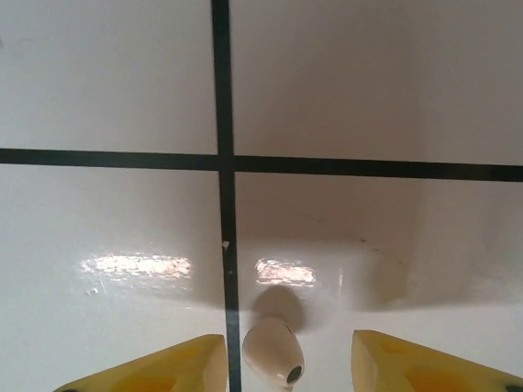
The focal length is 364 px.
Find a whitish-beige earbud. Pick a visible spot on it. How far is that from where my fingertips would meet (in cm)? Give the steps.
Where the fingertips would meet: at (287, 351), depth ≈ 9.3 cm
Whitish-beige earbud: at (273, 354), depth ≈ 9.6 cm
Ahead = object depth - fingertip depth = 9.6 - 9.3 = 0.3 cm
Right of the fingertips ≈ -0.4 cm
Down from the fingertips ≈ 0.2 cm
Straight-line distance = √(ahead² + right² + down²) = √(0.3² + (-0.4)² + 0.2²) = 0.5 cm
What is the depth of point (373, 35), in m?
0.07
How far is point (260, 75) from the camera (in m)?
0.08
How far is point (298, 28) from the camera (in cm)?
7.4
